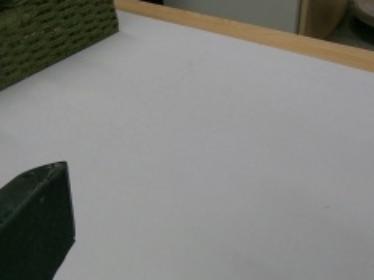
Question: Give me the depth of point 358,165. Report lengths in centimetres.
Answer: Roughly 29.5 centimetres from the viewpoint.

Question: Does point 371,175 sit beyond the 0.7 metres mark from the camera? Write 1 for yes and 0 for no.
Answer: 0

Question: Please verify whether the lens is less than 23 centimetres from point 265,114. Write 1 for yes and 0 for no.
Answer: 0

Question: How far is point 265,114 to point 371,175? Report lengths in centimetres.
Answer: My estimate is 12.0 centimetres.

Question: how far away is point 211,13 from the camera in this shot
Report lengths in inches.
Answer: The camera is 67.0 inches from point 211,13.

